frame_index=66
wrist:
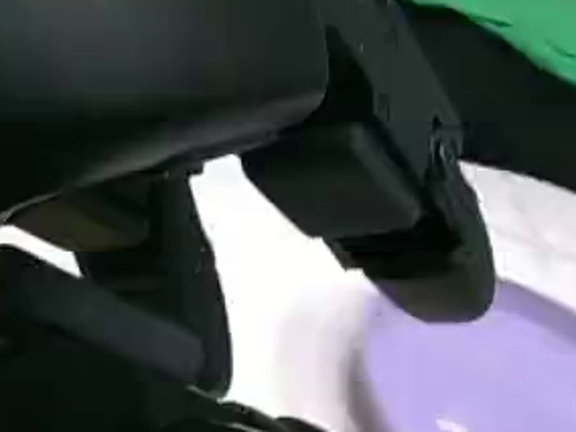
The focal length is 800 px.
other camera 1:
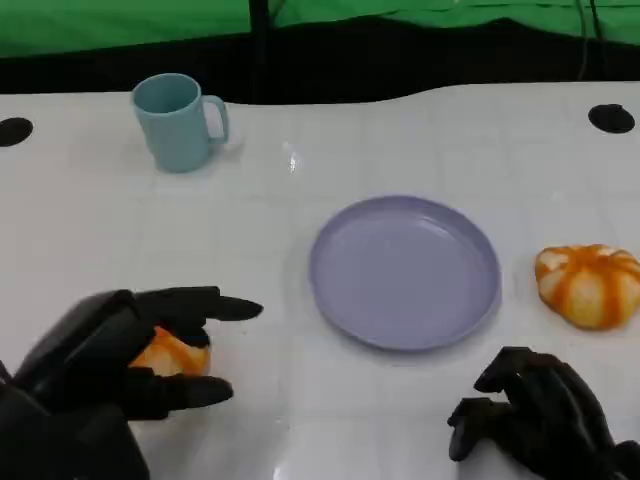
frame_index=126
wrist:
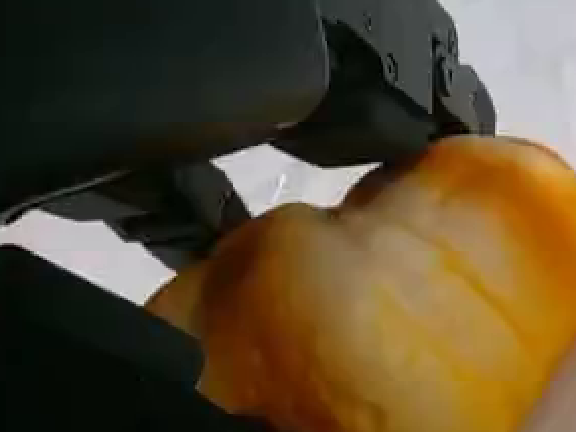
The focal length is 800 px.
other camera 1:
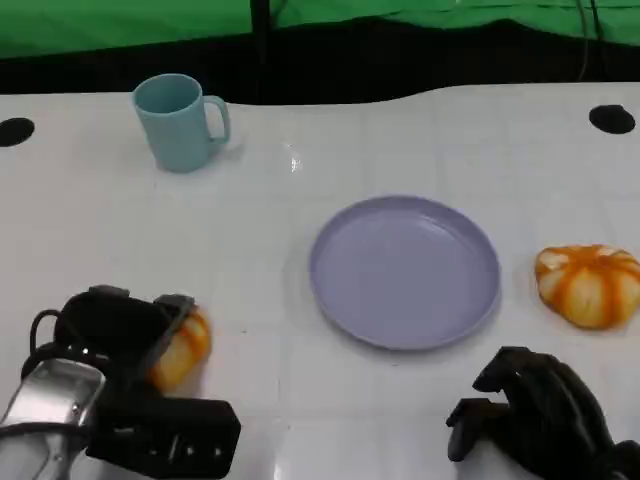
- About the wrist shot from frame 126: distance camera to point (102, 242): 14.6 inches
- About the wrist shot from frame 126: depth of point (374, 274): 4.9 inches
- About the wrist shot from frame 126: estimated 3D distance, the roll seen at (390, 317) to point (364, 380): 0.4 inches
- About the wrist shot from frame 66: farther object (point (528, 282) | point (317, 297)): Point (528, 282)
